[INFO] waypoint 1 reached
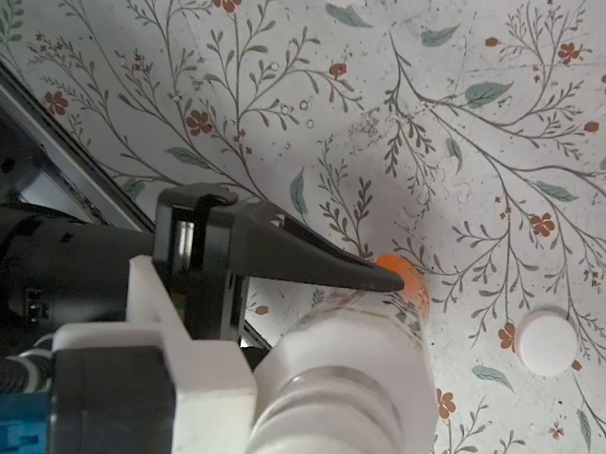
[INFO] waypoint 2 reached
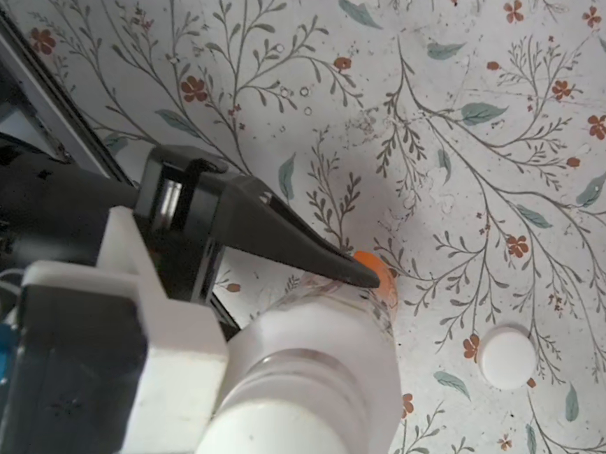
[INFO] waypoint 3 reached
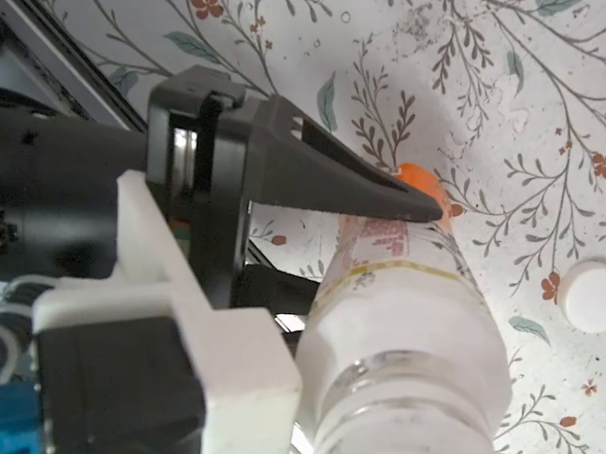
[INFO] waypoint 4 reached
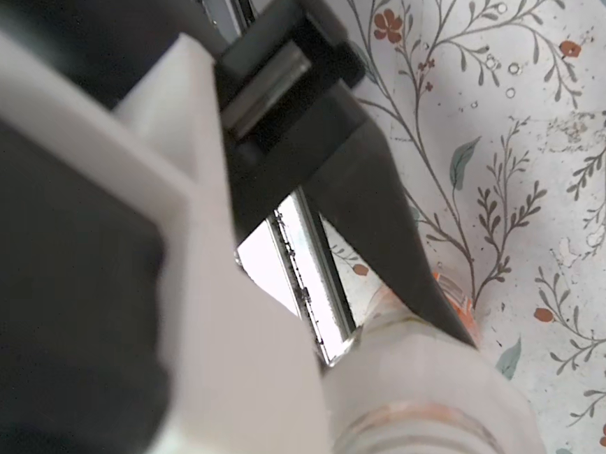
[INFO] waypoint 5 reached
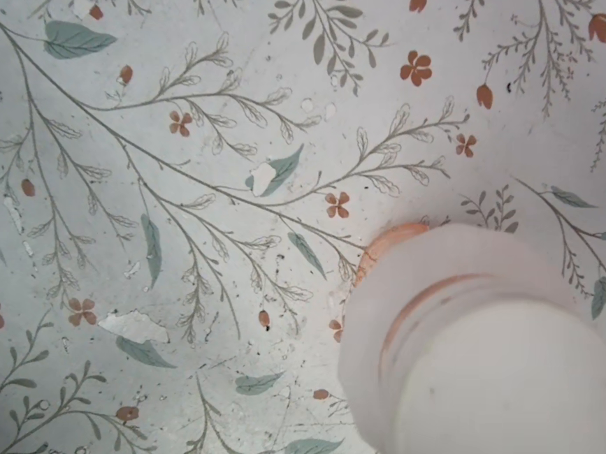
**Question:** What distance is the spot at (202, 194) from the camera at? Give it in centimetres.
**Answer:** 26.3 cm

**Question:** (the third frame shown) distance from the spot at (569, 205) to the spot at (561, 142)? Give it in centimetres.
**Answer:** 3.4 cm

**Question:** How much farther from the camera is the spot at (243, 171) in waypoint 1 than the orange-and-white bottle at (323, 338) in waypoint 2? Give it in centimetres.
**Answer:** 17.4 cm

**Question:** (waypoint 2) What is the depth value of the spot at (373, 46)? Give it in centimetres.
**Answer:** 32.0 cm

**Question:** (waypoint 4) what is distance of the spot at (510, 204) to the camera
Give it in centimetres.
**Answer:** 24.0 cm

